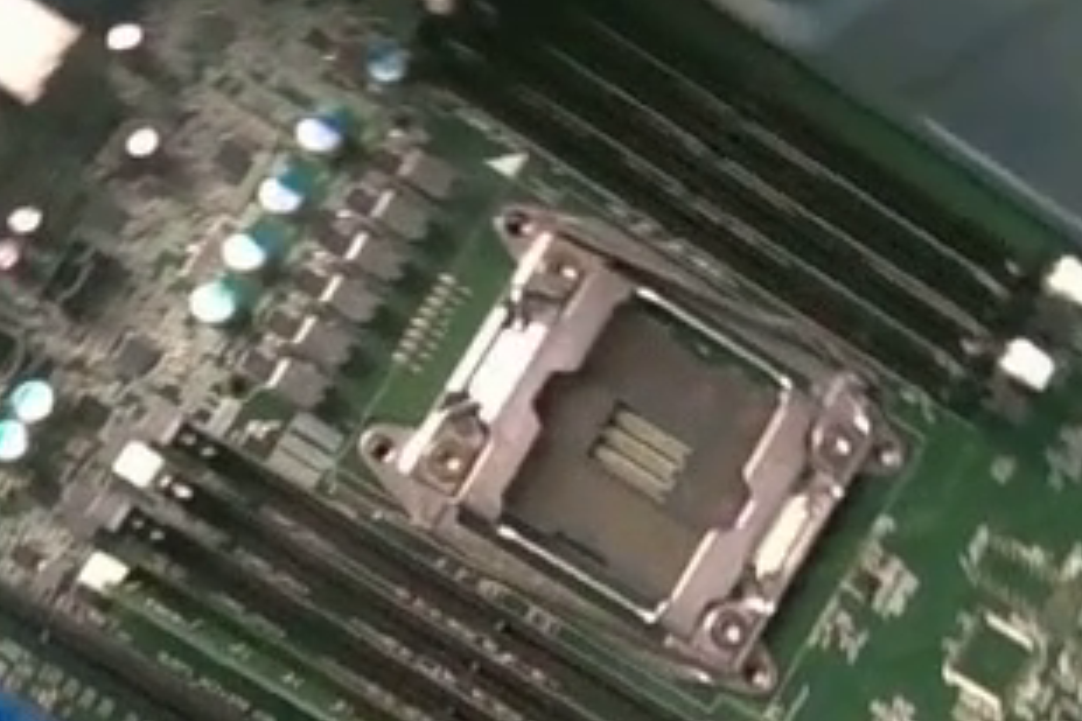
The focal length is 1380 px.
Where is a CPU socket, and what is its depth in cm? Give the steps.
Location: (660, 456)
Edge pixels: (469, 350), (809, 552)
Apparent size = sqrt((809 - 469)^2 + (552 - 350)^2) = 395 px
Real size: about 8.6 cm
Distance from the camera = focal length * real size / apparent size = 1380 * 8.6 / 395 = 30.0 cm
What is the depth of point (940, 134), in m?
0.303
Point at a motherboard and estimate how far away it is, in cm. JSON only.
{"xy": [505, 467], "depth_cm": 29.1}
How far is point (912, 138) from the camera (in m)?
0.309
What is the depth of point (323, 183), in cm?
29.7
